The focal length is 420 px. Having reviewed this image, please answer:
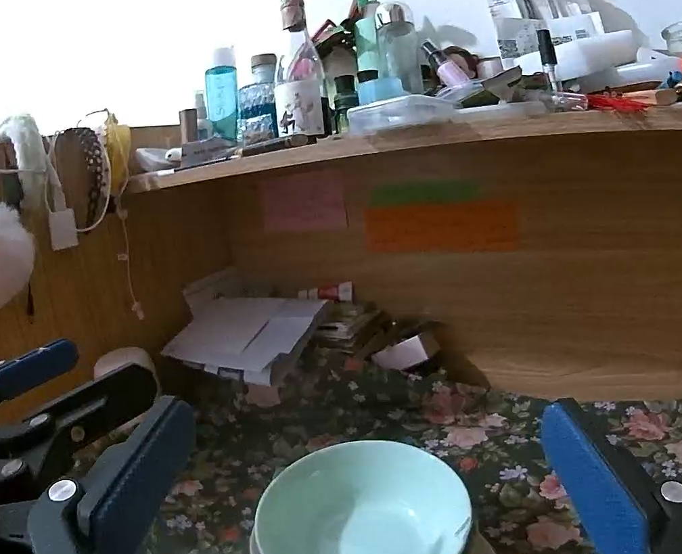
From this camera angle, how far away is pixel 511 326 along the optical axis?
0.51m

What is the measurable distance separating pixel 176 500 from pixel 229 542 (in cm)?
9.7

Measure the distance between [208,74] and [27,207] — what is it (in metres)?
0.29

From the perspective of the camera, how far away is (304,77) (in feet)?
1.20

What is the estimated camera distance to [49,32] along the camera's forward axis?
0.63 m

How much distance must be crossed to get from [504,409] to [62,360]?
0.50 meters

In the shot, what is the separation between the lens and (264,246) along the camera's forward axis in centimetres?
67.8

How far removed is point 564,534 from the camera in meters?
0.28

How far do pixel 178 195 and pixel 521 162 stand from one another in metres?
0.49

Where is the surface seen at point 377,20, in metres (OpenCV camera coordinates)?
(0.035, -0.274, 0.385)

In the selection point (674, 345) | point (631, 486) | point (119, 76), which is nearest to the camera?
point (631, 486)

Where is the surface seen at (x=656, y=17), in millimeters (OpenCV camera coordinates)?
(369, -316, 318)

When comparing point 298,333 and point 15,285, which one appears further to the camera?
point 298,333

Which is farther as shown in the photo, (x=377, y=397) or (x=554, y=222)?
(x=377, y=397)

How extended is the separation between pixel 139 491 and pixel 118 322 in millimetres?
508

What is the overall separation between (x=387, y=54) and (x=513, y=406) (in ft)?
1.50

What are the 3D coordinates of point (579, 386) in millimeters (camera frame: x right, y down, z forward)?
(317, 146, 480)

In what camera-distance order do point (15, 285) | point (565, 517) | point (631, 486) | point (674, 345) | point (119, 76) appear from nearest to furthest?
1. point (631, 486)
2. point (565, 517)
3. point (15, 285)
4. point (674, 345)
5. point (119, 76)

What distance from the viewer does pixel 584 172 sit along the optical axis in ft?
1.37

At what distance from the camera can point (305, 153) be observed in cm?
34.1

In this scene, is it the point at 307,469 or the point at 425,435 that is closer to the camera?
the point at 307,469

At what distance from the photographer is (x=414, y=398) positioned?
49.6 cm

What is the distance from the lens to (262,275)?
697 mm
